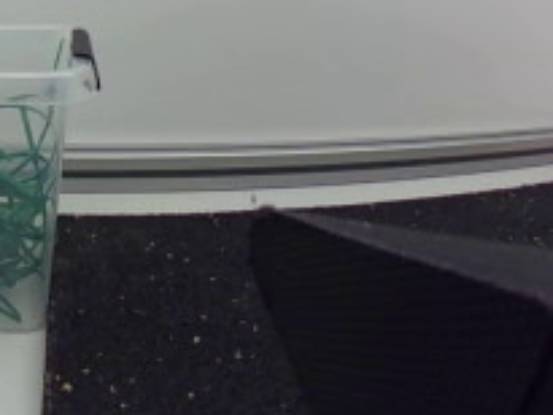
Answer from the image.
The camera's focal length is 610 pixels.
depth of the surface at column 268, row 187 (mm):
647
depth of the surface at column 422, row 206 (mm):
602
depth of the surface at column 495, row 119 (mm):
788
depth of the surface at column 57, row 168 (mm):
322
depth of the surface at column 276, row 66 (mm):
651
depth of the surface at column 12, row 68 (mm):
434
